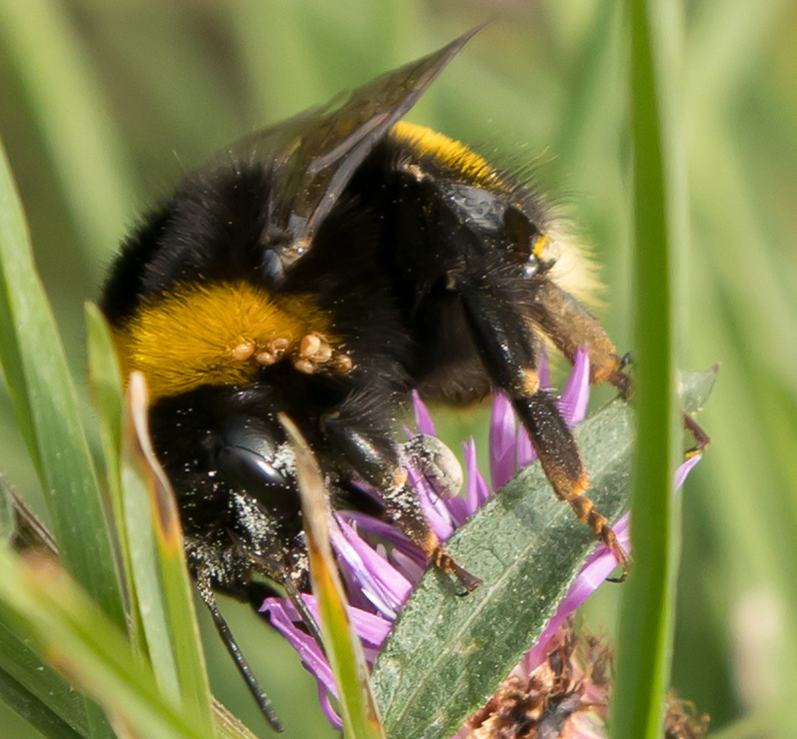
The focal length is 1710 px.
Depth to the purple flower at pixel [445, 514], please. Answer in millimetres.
around 49 millimetres

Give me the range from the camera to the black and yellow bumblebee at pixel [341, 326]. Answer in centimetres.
around 4.9 centimetres

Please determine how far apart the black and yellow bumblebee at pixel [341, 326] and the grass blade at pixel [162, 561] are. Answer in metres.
around 0.013 metres

